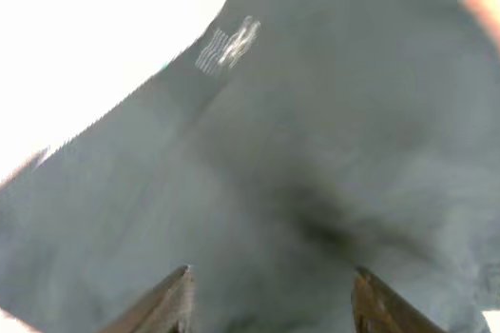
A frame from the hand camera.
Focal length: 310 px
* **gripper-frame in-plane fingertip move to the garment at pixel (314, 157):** 0.032 m to the right; 0.029 m down
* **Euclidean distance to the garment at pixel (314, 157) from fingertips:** 0.170 m
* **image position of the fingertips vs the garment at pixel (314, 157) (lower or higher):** lower
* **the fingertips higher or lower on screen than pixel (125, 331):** higher
